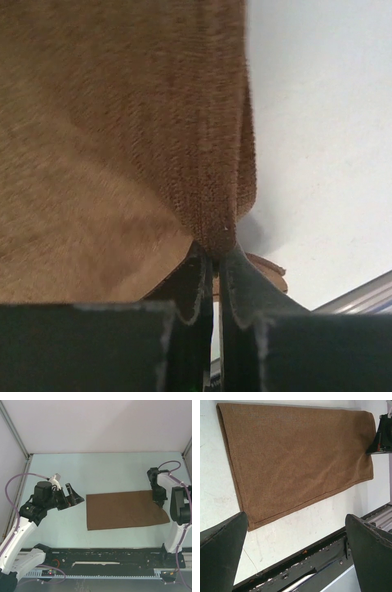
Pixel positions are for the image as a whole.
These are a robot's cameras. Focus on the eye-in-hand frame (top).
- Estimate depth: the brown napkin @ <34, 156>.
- Roughly 12.1 cm from the viewpoint.
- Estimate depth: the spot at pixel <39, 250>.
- Roughly 14.8 cm from the viewpoint.
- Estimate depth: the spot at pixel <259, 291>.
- Roughly 8.4 cm from the viewpoint.
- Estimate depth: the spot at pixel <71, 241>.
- Roughly 15.1 cm from the viewpoint.
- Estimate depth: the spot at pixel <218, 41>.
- Roughly 10.1 cm from the viewpoint.
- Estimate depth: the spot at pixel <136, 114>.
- Roughly 11.8 cm from the viewpoint.
